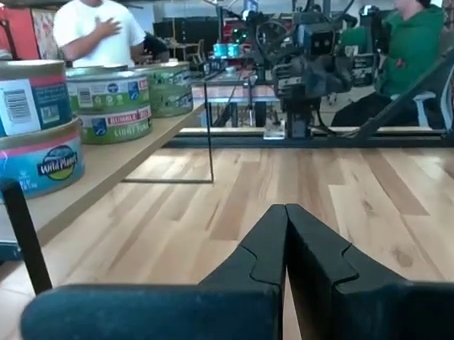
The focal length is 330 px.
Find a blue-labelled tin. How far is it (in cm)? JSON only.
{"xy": [1, 99], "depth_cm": 18.8}
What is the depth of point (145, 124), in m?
0.354
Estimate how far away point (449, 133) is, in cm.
73.4
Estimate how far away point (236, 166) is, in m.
0.661
